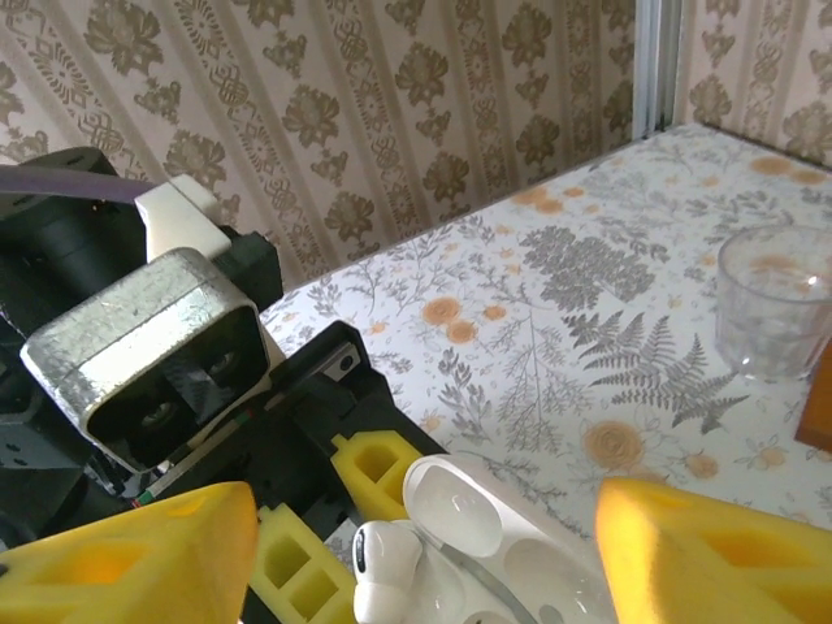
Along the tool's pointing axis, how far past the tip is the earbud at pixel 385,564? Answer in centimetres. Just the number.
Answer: 1.2
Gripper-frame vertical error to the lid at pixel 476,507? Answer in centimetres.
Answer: 2.1 down
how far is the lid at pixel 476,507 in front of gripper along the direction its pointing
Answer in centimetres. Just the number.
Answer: 2.0
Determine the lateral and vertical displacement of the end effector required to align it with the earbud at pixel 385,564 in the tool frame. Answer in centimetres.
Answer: 0.9 to the left / 3.1 down
